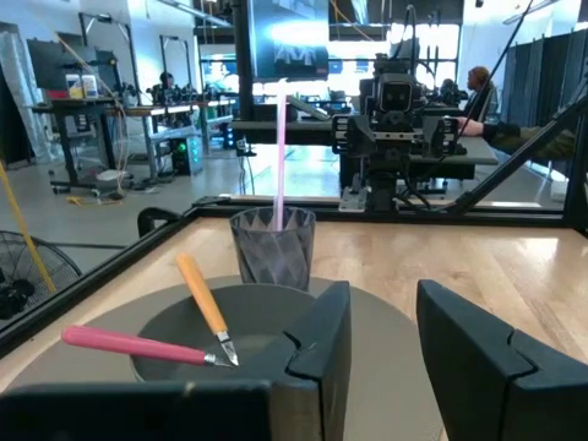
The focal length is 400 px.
the dark faceted cup from gripper fingertips (inches): 12
